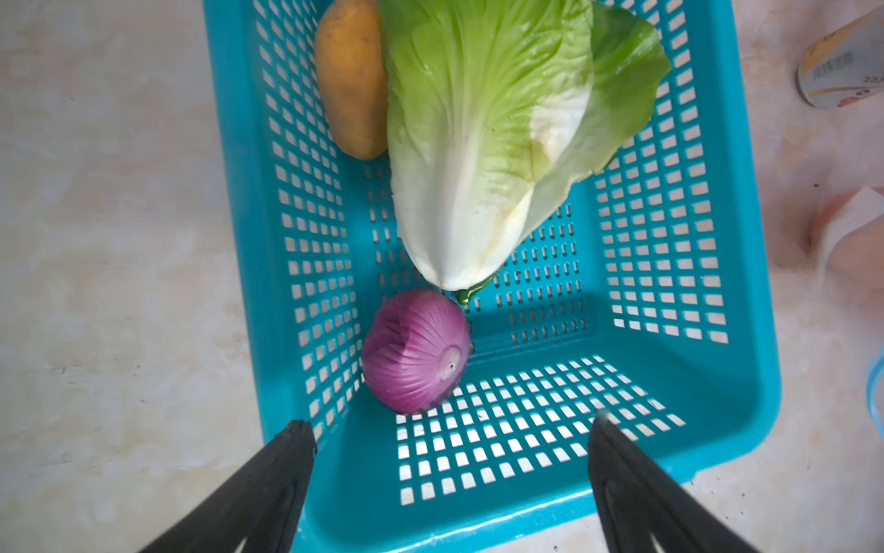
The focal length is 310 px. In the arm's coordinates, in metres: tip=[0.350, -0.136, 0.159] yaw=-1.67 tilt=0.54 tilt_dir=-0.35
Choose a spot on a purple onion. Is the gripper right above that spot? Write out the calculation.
Purple onion: at (416, 352)
Going straight down, the gripper lands at: (421, 365)
Error right in the image ≈ -0.003 m
Error up in the image ≈ 0.008 m
Image right, in the arm's axes = (cos(yaw), sin(yaw)) = (cos(-1.67), sin(-1.67)) = (-0.099, -0.995)
Image up, in the arm's axes = (-sin(yaw), cos(yaw)) = (0.995, -0.099)
Move = error right × image right + error up × image up = -0.003 × (-0.099, -0.995) + 0.008 × (0.995, -0.099) = (0.008, 0.002) m
New position = tip + move = (0.350, -0.136) + (0.008, 0.002) = (0.358, -0.134) m
Distance to move = √(0.008² + 0.002²) = 0.008 m
Lined up (within 0.02 m)? 0.008 < 0.02, so yes
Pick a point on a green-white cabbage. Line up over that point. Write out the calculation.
Green-white cabbage: at (482, 144)
Going straight down, the gripper lands at: (421, 365)
Error right in the image ≈ 0.028 m
Error up in the image ≈ 0.110 m
Image right, in the arm's axes = (cos(yaw), sin(yaw)) = (cos(-1.67), sin(-1.67)) = (-0.099, -0.995)
Image up, in the arm's axes = (-sin(yaw), cos(yaw)) = (0.995, -0.099)
Move = error right × image right + error up × image up = 0.028 × (-0.099, -0.995) + 0.110 × (0.995, -0.099) = (0.107, -0.039) m
New position = tip + move = (0.350, -0.136) + (0.107, -0.039) = (0.457, -0.175) m
Distance to move = √(0.107² + (-0.039)²) = 0.114 m
Lined up before the move (within 0.02 m)? 0.114 ≥ 0.02, so no
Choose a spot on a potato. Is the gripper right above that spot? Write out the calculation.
Potato: at (352, 76)
Going straight down, the gripper lands at: (421, 365)
Error right in the image ≈ -0.041 m
Error up in the image ≈ 0.159 m
Image right, in the arm's axes = (cos(yaw), sin(yaw)) = (cos(-1.67), sin(-1.67)) = (-0.099, -0.995)
Image up, in the arm's axes = (-sin(yaw), cos(yaw)) = (0.995, -0.099)
Move = error right × image right + error up × image up = -0.041 × (-0.099, -0.995) + 0.159 × (0.995, -0.099) = (0.162, 0.025) m
New position = tip + move = (0.350, -0.136) + (0.162, 0.025) = (0.512, -0.111) m
Distance to move = √(0.162² + 0.025²) = 0.164 m
Lined up (within 0.02 m)? 0.164 ≥ 0.02, so no
